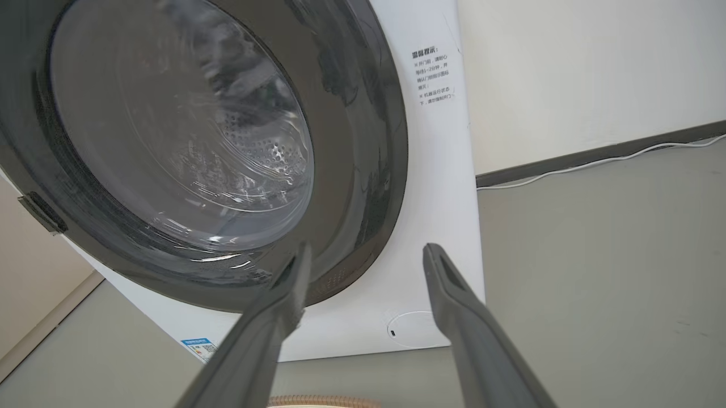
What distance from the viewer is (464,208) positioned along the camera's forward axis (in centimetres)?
29.5

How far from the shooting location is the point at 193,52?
0.253m

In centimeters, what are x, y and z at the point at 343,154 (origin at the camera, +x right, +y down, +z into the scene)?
(-1.7, -4.3, 23.8)

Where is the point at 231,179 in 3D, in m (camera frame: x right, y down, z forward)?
(-0.167, -0.032, 0.347)

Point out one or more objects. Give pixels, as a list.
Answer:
- white cable [596, 162]

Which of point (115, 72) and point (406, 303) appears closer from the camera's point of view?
point (115, 72)

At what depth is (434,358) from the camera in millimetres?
476

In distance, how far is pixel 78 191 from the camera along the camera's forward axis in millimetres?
328

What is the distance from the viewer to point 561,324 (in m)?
0.457

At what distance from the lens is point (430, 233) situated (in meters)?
0.318

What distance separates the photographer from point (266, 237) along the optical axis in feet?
1.117

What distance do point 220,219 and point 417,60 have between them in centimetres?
31.0

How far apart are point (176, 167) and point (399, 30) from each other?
30.8cm

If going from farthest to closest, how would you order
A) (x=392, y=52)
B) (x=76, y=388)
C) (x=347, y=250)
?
(x=76, y=388) > (x=347, y=250) > (x=392, y=52)

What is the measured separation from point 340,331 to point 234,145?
0.334 metres

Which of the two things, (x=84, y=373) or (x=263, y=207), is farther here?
(x=84, y=373)

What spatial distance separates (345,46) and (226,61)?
0.136m

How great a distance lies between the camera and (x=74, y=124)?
294 millimetres
